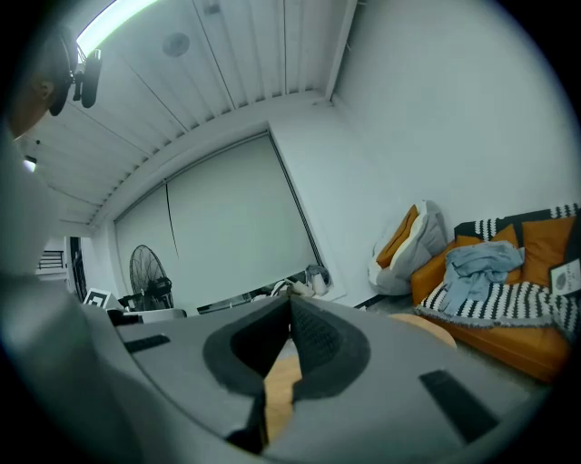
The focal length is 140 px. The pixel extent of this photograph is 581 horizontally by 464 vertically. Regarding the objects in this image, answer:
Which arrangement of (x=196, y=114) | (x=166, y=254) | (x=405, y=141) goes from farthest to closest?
(x=166, y=254) → (x=196, y=114) → (x=405, y=141)

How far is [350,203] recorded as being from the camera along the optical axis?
1.381m

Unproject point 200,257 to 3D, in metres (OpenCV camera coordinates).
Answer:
(-1.128, 0.363, 1.541)

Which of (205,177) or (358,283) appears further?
(205,177)

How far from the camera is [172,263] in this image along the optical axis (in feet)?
5.003

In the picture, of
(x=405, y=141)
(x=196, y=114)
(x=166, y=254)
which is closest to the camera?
(x=405, y=141)

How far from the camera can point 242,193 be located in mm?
1622

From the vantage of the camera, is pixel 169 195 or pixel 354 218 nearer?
pixel 354 218

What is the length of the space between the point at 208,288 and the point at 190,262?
1.369 feet

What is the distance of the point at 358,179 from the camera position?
4.593 ft

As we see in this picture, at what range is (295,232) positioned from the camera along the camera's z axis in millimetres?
1614

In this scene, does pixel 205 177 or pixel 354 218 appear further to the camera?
pixel 205 177

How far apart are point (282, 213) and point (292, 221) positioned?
6.07 inches

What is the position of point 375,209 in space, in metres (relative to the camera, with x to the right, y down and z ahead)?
(0.958, -0.217, 1.369)

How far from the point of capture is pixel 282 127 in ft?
4.806

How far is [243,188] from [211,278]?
1.202 m

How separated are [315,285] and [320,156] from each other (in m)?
1.425

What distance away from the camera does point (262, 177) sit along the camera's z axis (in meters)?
1.648

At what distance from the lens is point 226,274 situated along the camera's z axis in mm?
1538

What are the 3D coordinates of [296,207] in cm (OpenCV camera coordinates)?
(8.7, -25.8, 163.5)

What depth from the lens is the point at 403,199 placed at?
46.71 inches

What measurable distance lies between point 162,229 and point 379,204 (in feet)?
9.478

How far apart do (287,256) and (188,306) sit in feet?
5.111
